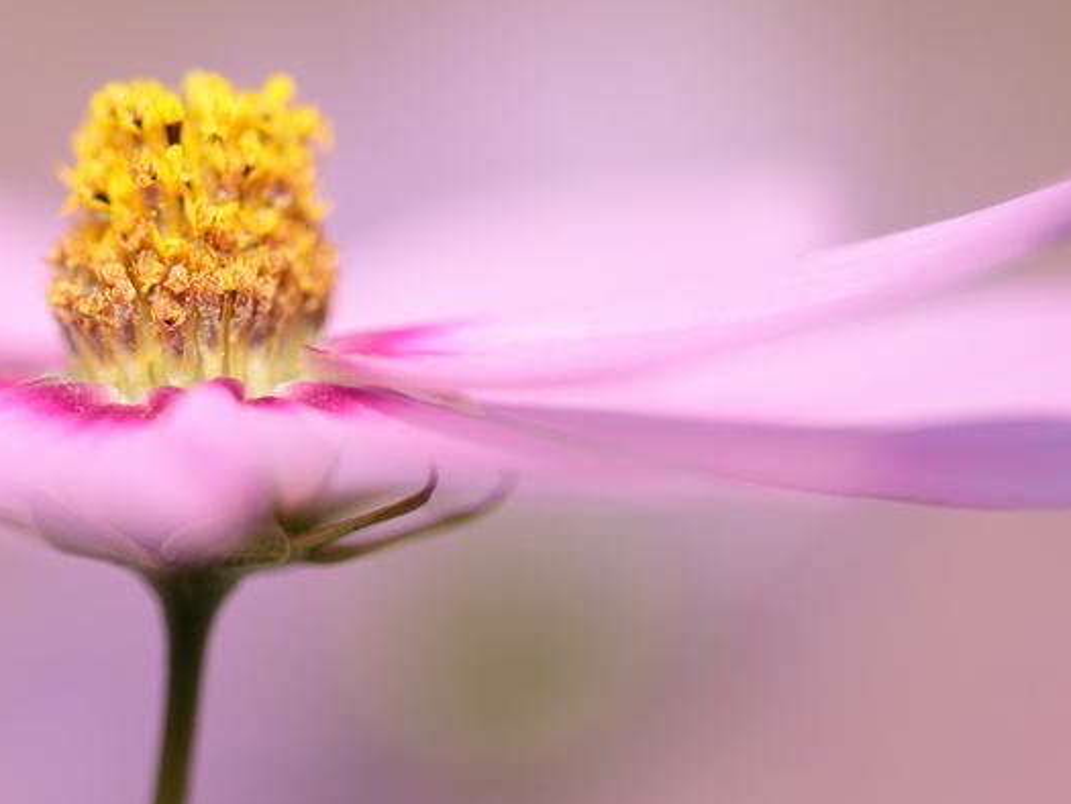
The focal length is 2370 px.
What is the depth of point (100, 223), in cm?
10.0
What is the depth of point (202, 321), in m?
0.10
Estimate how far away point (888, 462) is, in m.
0.08
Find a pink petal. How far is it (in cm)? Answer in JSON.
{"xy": [943, 400], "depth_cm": 8.7}
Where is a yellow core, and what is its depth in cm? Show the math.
Position in the image: (194, 237)
Opposite edges: (166, 382), (219, 78)
Size in the image = sqrt((219 - 166)^2 + (382 - 78)^2) = 309 px
Real size: about 1.3 cm
Distance from the camera = focal length * real size / size in the image = 2370 * 1.3 / 309 = 10.0 cm
